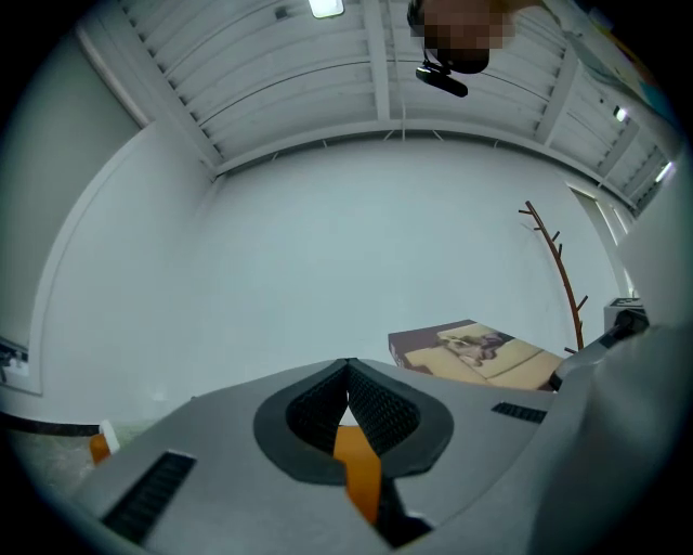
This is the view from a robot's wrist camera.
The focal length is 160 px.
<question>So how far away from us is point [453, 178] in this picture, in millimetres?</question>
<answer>It's about 1007 millimetres away.</answer>
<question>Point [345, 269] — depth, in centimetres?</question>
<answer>Roughly 87.9 centimetres.</answer>
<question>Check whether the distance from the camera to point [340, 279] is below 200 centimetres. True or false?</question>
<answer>True.</answer>
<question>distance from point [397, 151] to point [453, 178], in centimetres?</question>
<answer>Around 58.1 centimetres.</answer>
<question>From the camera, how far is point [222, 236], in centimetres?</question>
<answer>Around 119.3 centimetres.</answer>
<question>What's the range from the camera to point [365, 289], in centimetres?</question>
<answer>Looks like 81.2 centimetres.</answer>
